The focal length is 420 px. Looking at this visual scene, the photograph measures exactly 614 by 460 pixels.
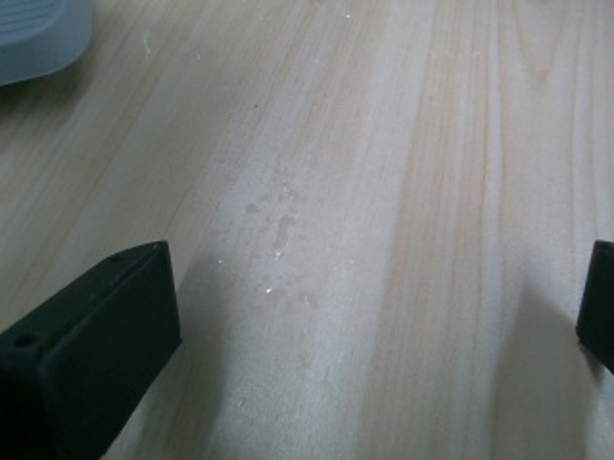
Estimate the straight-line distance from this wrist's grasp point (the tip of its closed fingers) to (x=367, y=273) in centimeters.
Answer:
0.8

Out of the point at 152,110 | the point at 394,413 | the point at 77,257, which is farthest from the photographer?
the point at 152,110

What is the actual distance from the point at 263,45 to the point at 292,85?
0.022 metres

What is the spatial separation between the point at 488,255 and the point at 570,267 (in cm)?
2.1

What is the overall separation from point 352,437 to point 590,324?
57mm

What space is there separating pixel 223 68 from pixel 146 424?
10.8cm

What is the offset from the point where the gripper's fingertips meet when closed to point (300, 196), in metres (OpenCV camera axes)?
(-0.019, -0.017, 0.005)

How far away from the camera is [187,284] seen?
0.108m

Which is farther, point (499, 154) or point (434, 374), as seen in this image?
point (499, 154)

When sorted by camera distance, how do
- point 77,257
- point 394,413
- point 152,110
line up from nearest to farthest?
1. point 394,413
2. point 77,257
3. point 152,110

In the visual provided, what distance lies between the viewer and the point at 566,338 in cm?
9.6

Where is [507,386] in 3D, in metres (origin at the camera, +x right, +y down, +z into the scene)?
(0.046, 0.036, 0.092)

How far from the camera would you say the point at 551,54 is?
13.8 cm

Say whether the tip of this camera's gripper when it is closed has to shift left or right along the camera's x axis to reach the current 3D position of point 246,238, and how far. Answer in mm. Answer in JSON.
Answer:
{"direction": "left", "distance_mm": 33}

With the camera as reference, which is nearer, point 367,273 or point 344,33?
point 367,273

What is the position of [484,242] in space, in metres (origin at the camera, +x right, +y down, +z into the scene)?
(0.048, 0.003, 0.108)

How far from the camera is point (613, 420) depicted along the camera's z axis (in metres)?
0.087

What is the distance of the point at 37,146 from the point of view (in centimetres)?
12.9

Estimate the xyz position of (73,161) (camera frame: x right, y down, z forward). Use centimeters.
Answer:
(-6.8, -2.0, 12.6)

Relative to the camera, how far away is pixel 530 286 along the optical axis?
102 mm

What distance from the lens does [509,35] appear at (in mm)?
143

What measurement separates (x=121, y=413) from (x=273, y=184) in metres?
0.068

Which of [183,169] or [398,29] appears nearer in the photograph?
[183,169]

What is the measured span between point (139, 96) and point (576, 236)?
137 mm

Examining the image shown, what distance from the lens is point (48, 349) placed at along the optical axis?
0.187ft

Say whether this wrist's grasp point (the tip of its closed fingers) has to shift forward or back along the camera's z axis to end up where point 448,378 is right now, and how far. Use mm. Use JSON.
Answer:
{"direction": "back", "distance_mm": 19}

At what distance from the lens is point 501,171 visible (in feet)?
0.386
